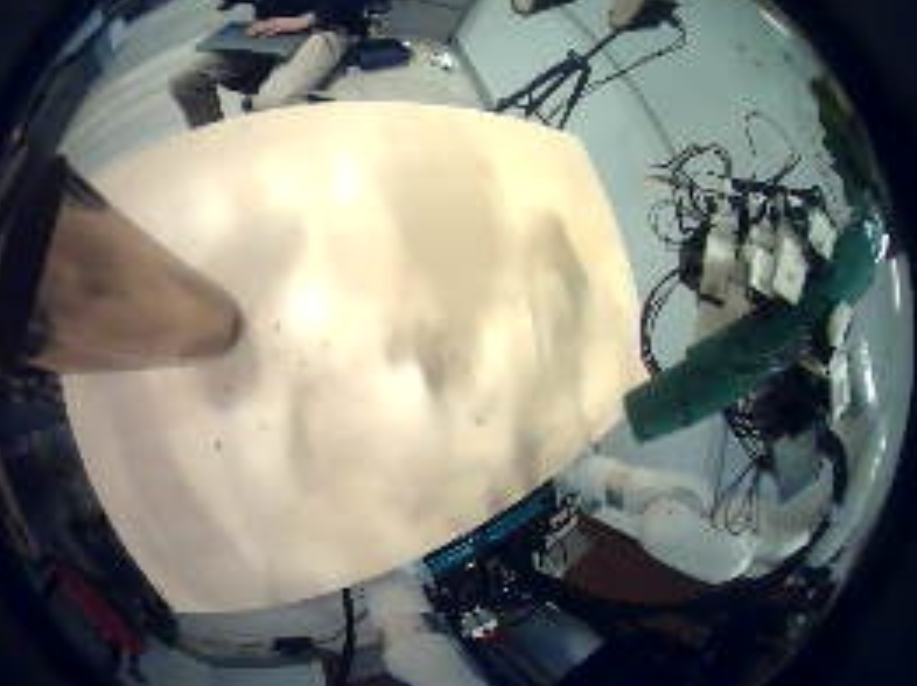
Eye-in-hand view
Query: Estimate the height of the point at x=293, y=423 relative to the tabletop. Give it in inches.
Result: The point at x=293, y=423 is 0.0 inches above the tabletop.
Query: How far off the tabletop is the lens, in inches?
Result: The camera is 13.6 inches above the tabletop.
